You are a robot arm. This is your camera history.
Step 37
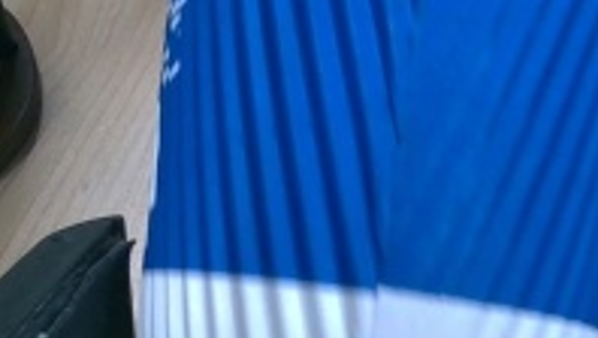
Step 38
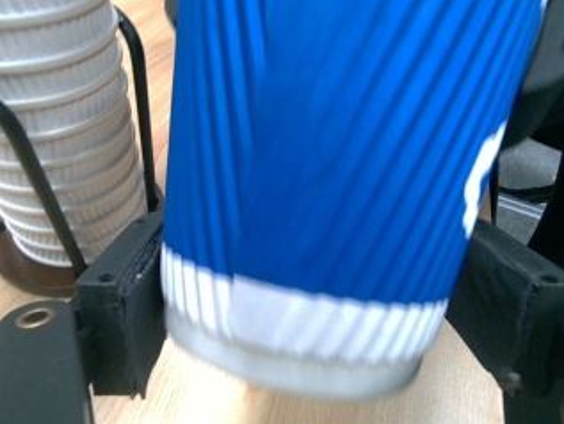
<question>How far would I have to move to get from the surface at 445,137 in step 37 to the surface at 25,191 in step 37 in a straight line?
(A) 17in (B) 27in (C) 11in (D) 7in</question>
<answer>(D)</answer>
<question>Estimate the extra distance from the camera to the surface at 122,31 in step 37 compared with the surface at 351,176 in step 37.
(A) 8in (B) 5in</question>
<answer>(A)</answer>
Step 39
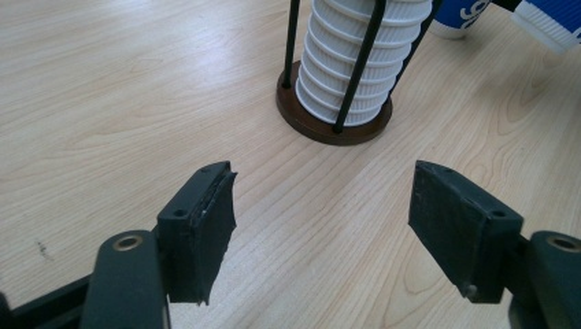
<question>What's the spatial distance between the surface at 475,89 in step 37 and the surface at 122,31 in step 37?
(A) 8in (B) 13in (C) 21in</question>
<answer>(A)</answer>
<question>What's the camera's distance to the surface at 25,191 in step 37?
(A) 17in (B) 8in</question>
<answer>(B)</answer>
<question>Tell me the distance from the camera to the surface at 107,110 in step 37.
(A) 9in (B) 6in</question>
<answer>(A)</answer>
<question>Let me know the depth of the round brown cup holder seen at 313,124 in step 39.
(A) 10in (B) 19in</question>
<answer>(A)</answer>
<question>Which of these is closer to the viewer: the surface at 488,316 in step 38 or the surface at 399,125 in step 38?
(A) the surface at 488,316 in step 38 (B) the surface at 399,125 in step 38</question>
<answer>(B)</answer>
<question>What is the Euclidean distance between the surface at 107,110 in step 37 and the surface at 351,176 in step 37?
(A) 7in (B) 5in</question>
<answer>(A)</answer>
